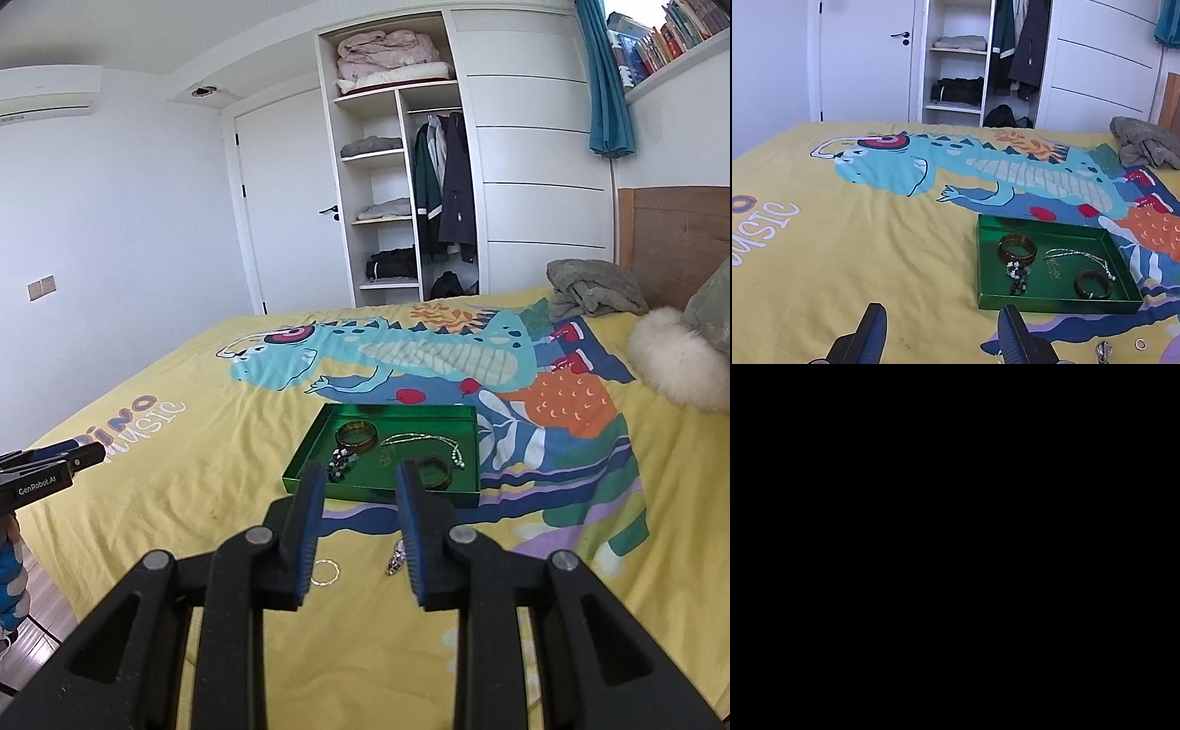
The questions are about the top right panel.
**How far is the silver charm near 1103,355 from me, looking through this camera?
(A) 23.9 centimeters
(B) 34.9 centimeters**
(B)

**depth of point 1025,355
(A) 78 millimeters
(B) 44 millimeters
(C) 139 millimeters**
(A)

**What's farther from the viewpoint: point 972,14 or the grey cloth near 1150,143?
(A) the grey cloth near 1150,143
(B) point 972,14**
(B)

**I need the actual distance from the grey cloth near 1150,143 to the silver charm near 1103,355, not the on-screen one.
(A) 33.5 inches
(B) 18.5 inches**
(A)

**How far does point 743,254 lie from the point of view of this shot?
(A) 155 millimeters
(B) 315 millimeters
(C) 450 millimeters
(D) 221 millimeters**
(C)

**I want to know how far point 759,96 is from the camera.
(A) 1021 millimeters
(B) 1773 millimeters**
(B)

